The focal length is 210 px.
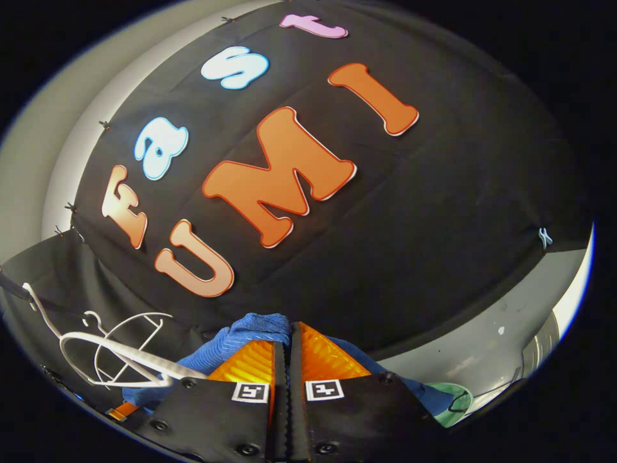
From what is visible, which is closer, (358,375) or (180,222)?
(358,375)

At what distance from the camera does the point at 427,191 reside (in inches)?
23.54

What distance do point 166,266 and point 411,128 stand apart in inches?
39.80

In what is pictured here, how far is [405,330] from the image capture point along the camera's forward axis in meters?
0.83

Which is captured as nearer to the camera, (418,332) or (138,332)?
(138,332)

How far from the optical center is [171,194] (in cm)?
57.1

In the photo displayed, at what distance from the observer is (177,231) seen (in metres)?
0.60

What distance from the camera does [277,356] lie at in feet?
0.29

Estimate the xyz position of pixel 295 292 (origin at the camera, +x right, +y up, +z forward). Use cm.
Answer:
(-4.3, -24.3, 69.9)

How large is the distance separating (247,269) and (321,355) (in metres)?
0.61

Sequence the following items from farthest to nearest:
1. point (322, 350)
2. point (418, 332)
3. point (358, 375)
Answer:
point (418, 332) → point (322, 350) → point (358, 375)

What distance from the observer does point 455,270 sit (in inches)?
28.27

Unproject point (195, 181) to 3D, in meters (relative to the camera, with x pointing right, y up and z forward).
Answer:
(-0.355, 0.186, 0.567)

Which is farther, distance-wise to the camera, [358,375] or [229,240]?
[229,240]

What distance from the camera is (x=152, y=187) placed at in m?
0.56

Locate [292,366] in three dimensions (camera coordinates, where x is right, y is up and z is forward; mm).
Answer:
(-5, -75, 81)

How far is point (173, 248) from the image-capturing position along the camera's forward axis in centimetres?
61.4

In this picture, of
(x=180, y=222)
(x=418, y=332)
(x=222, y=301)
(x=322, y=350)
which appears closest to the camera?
(x=322, y=350)

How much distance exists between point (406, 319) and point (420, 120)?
0.90m

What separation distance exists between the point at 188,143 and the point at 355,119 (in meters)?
0.54

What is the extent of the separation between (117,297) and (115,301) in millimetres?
41

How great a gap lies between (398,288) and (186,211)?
828 millimetres

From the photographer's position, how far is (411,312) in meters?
0.78
